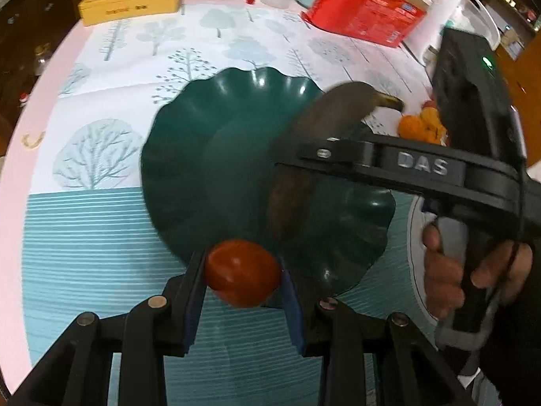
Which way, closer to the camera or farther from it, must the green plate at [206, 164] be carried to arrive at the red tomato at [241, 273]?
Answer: closer
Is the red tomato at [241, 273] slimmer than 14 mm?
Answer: no
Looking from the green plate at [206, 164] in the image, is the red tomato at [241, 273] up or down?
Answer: down
